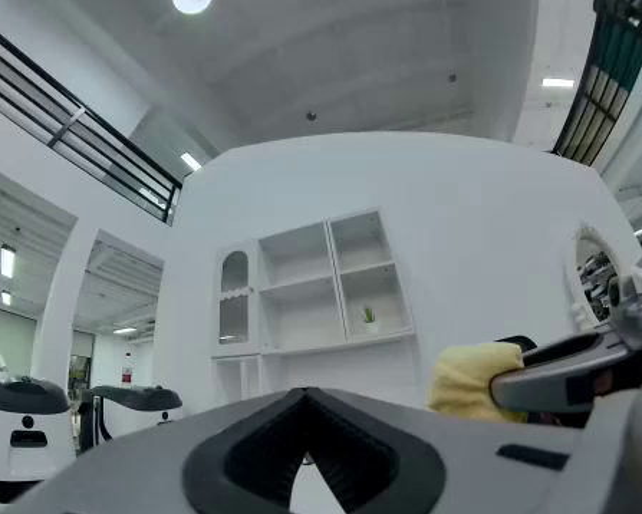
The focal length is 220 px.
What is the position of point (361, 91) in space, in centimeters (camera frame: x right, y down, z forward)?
(68.0, -266.6, 307.3)

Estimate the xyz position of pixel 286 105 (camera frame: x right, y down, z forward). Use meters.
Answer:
(-0.522, -2.520, 3.214)

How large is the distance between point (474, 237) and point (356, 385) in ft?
3.415

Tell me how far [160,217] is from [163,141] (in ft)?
5.958

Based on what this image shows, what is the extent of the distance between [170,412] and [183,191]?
253.7 centimetres

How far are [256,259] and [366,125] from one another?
3635mm

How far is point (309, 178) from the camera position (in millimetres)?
1691

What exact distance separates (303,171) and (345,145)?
419mm

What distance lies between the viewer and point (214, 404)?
2.738 feet

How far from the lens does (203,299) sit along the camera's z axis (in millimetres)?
1534

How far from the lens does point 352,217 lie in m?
1.122

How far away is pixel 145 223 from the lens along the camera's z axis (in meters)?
1.882

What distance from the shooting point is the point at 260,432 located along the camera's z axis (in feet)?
0.198

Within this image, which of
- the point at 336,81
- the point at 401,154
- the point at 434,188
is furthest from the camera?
the point at 336,81

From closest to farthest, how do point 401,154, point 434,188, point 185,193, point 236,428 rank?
point 236,428 < point 434,188 < point 401,154 < point 185,193

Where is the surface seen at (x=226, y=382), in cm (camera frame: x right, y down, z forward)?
(-49.0, 65.6, 95.8)

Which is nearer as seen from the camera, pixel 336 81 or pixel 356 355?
pixel 356 355

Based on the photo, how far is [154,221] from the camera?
78.42 inches

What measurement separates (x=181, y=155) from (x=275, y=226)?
3.277 m

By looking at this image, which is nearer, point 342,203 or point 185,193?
point 342,203

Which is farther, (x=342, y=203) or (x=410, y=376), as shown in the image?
(x=342, y=203)

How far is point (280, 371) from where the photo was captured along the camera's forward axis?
3.439ft

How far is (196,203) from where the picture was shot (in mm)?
2176
